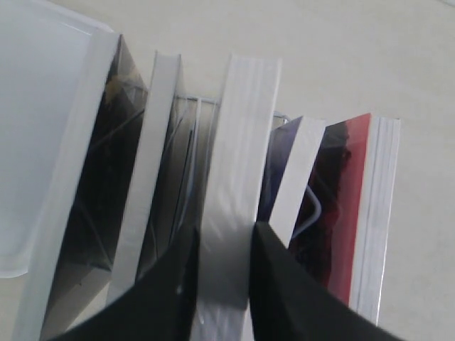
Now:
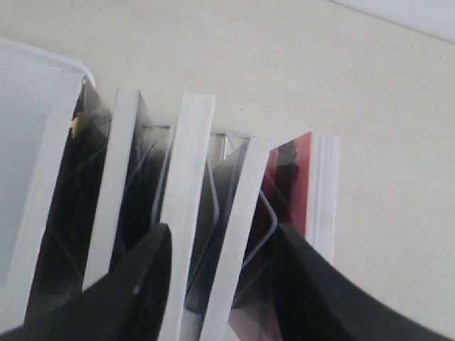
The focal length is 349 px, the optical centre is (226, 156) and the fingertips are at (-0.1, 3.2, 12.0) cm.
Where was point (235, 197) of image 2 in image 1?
[281, 183]
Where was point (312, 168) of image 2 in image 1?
[369, 154]
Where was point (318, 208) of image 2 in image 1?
[373, 200]
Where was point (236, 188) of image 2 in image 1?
[283, 173]
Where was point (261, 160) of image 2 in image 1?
[313, 142]
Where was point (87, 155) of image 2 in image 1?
[116, 123]
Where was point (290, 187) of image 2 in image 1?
[338, 175]
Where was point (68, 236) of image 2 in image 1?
[95, 210]
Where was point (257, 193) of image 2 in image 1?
[306, 180]
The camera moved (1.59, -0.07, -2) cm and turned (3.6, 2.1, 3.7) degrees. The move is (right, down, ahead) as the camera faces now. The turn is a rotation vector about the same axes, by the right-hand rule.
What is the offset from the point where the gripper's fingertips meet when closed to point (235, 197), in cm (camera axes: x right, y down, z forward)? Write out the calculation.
In image 1: (281, 183)
Lens distortion: small
With the camera's turn undone = (281, 183) rotated by (-3.6, -2.1, -3.7) degrees = (271, 202)
Parallax in x = 271 - 235 = 36 px
Pixels from centre = 271 - 226 = 45 px
Depth = (focal length * move right - pixels from centre * move ahead) / parallax = (349 * 1.59 - 45 * (-2)) / 36 = (554.91 - (-90)) / 36 = 644.91 / 36 = 17.9 cm
Right of the camera = (x - centre x) * depth / focal length = (235 - 226) * 17.9 / 349 = 0.5 cm
Down from the camera = (y - centre y) * depth / focal length = (197 - 156) * 17.9 / 349 = 2.1 cm
Offset = (right, down, depth) - fingertips = (0.5, 2.1, 17.9) - (-0.1, 3.2, 12.0) = (0.6, -1.1, 5.9) cm
Would the fingertips close on that exact spot? no
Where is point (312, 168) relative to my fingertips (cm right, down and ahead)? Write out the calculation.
In image 1: (369, 154)
Lens distortion: small
With the camera's turn undone = (369, 154) rotated by (-3.6, -2.1, -3.7) degrees = (355, 167)
Parallax in x = 355 - 312 = 43 px
Pixels from centre = 355 - 226 = 129 px
Depth = (focal length * move right - pixels from centre * move ahead) / parallax = (349 * 1.59 - 129 * (-2)) / 43 = (554.91 - (-258)) / 43 = 812.91 / 43 = 18.9 cm
Right of the camera = (x - centre x) * depth / focal length = (312 - 226) * 18.9 / 349 = 4.7 cm
Down from the camera = (y - centre y) * depth / focal length = (168 - 156) * 18.9 / 349 = 0.6 cm
Offset = (right, down, depth) - fingertips = (4.7, 0.6, 18.9) - (-0.1, 3.2, 12.0) = (4.8, -2.6, 6.9) cm
Would the fingertips close on that exact spot? no
